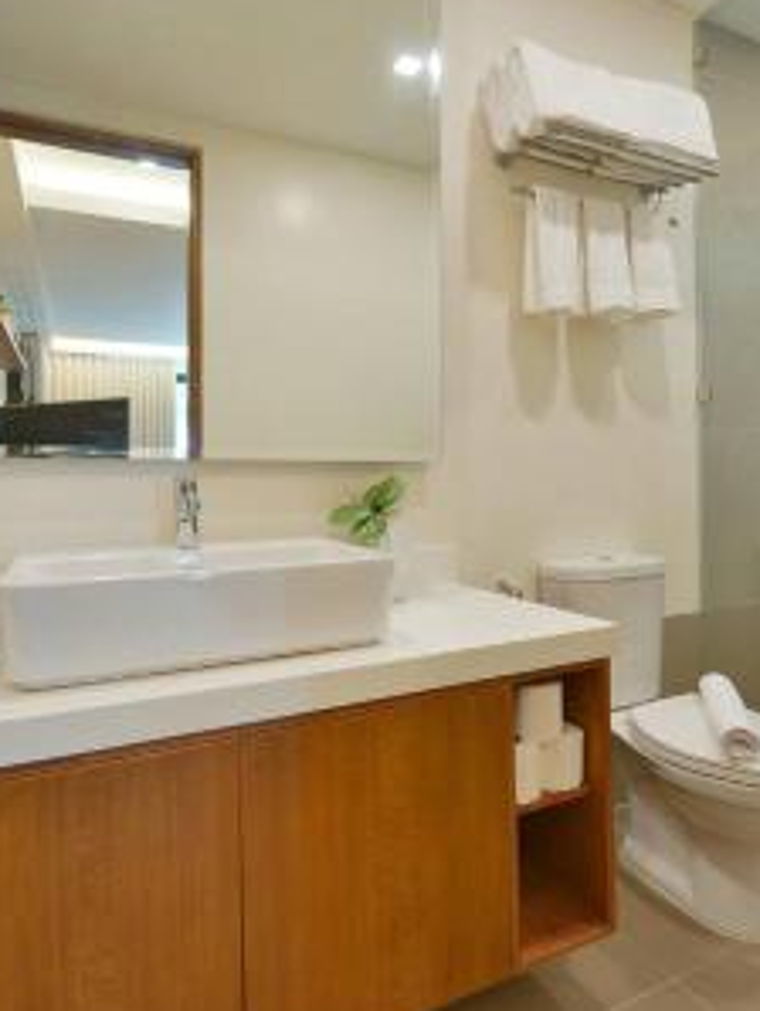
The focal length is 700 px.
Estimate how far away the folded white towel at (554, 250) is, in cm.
182.4
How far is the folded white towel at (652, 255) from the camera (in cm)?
193.5
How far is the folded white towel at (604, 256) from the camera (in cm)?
187.1
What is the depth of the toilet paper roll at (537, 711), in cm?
132.9
